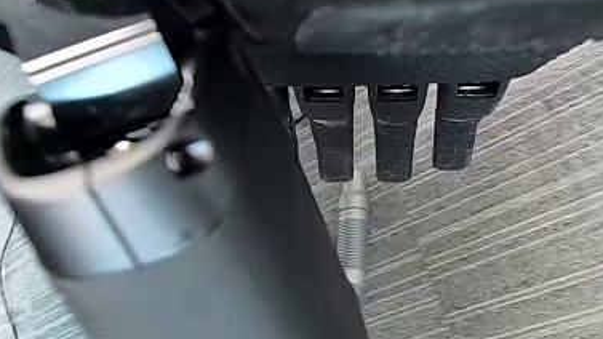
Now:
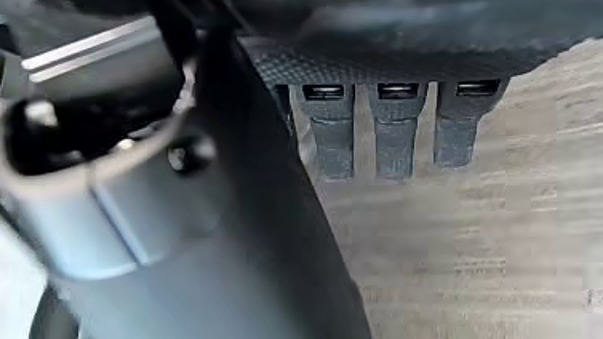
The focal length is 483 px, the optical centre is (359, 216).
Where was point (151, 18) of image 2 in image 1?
on the gripper
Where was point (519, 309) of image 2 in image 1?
out of view
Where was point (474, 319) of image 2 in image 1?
out of view
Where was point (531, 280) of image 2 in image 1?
out of view
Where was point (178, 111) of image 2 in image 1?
on the gripper
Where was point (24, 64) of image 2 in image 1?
on the gripper
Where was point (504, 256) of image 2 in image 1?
out of view
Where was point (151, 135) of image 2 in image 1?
on the gripper
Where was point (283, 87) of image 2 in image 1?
on the gripper
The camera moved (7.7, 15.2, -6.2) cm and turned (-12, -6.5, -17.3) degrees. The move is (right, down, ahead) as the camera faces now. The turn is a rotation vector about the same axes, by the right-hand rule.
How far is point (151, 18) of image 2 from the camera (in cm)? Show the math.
In image 1: it moves with the camera, so can't triangulate
Depth by eye ~ 5.0 cm
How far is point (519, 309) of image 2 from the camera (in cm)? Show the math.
In image 1: out of view, so can't triangulate
Depth by eye ~ 65.2 cm
